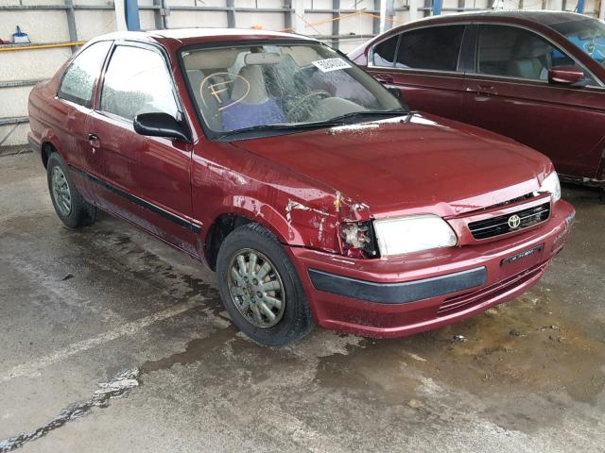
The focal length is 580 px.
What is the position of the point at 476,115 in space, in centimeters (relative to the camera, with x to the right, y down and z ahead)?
(153, -98, 509)

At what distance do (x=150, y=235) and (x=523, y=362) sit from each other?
2.24 meters

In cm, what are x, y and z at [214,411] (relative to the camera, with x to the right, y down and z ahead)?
(-37, 78, 244)

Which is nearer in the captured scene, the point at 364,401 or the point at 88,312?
the point at 364,401

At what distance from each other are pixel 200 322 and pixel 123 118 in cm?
132

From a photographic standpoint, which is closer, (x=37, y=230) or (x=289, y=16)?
(x=37, y=230)

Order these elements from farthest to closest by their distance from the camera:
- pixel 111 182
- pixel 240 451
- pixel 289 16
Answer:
pixel 289 16, pixel 111 182, pixel 240 451

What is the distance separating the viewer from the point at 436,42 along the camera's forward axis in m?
5.38

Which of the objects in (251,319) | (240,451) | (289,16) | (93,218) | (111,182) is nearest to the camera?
(240,451)

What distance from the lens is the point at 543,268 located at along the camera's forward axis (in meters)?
2.91

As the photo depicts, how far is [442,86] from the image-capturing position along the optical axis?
5.26 metres

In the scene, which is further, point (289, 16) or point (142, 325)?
point (289, 16)

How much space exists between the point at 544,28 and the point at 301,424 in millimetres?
3907

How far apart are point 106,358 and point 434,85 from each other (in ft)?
12.5

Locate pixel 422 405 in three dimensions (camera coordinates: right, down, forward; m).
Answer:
(0.51, 0.76, 2.45)

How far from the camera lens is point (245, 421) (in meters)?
2.37

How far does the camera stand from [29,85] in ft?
25.8

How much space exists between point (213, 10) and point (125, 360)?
812 cm

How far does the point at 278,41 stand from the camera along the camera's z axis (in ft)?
11.6

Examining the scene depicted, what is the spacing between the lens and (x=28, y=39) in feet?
25.2

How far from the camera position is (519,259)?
102 inches

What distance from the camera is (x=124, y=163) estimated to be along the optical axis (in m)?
3.47

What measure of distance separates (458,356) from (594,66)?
9.66 feet
